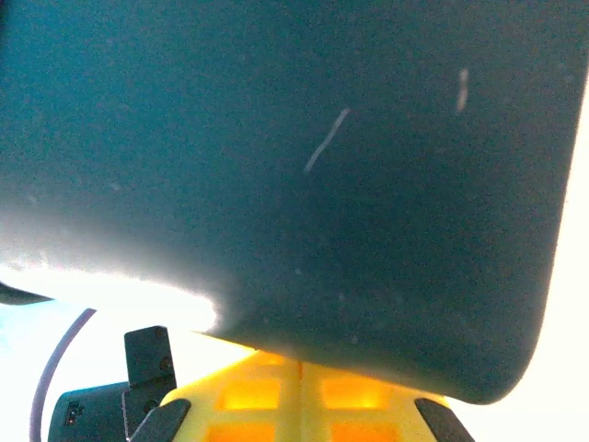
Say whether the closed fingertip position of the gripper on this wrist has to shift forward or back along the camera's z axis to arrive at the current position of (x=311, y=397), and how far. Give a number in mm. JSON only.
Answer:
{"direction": "back", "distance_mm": 30}

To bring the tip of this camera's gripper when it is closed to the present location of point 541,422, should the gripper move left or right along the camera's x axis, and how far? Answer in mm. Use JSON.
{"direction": "right", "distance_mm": 119}

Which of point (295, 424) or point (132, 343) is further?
point (132, 343)

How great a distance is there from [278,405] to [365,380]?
19mm

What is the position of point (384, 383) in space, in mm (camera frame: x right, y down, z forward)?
(17, 30, 68)

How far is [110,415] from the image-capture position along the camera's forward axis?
8.31 inches

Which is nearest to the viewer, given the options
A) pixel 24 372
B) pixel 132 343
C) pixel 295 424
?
pixel 295 424

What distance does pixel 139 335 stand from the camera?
0.169m

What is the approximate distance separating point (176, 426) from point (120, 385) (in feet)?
0.699

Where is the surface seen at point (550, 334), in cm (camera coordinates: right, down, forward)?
(11.0, 4.8, 15.4)

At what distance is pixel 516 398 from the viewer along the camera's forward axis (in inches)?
7.39

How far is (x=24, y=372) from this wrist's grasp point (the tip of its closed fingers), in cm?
76.2

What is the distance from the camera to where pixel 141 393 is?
0.520 feet

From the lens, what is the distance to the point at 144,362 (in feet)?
0.537

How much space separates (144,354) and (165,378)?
0.015 meters

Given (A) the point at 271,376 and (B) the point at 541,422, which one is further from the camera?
(B) the point at 541,422

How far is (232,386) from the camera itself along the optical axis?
0.229ft

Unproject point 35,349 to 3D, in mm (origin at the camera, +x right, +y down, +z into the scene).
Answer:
(-479, 229, 655)

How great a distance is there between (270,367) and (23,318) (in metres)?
0.805

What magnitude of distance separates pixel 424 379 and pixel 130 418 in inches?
5.55

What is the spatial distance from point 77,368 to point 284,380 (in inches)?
30.77

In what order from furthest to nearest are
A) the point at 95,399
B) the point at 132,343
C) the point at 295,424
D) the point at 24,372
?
the point at 24,372, the point at 95,399, the point at 132,343, the point at 295,424

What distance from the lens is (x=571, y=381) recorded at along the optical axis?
150 millimetres

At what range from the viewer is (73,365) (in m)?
0.686

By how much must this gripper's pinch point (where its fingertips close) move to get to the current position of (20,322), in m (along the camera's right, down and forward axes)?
(-0.521, 0.150, 0.580)

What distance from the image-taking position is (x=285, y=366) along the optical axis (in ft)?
0.245

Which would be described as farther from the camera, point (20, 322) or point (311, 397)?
point (20, 322)
